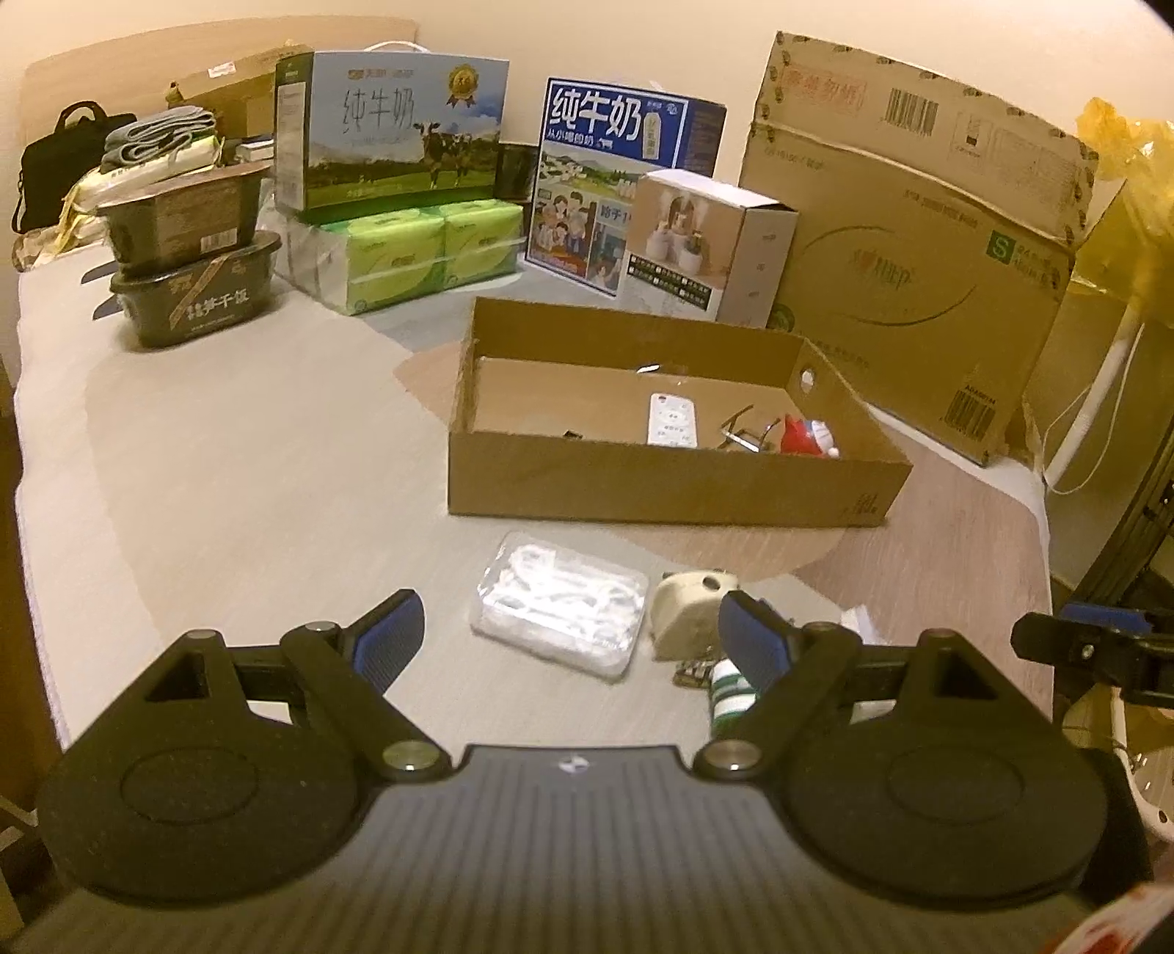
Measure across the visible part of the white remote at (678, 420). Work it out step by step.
Physical size ≈ 4.0 cm
Edges: (648, 418), (695, 422)
Size in the image = √((695 - 648)² + (422 - 418)²) = 47 px
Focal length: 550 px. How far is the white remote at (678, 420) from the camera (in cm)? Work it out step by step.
Distance = focal length × physical size / size in the image = 550 × 4.0 / 47 = 46.8 cm
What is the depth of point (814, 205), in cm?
52.1
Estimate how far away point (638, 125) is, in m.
0.560
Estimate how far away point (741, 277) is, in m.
0.510
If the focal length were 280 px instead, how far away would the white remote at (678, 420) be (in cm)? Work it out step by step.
Distance = focal length × physical size / size in the image = 280 × 4.0 / 47 = 23.8 cm
